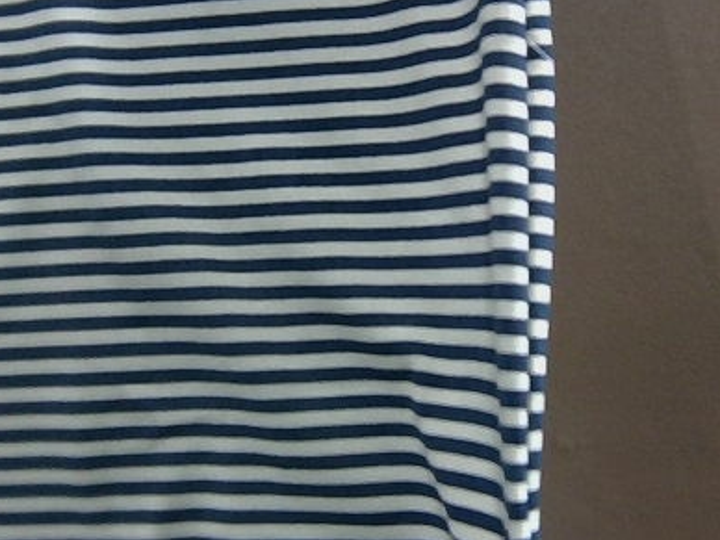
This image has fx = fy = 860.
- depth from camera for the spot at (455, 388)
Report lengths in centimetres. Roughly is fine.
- 18 centimetres
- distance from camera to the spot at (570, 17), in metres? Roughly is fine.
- 0.19 metres
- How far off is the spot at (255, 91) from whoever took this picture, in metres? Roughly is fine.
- 0.20 metres
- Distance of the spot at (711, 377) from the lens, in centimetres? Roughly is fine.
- 18 centimetres
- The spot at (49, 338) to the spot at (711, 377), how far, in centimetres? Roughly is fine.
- 15 centimetres
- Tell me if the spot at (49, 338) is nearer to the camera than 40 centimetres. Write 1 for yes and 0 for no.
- 1
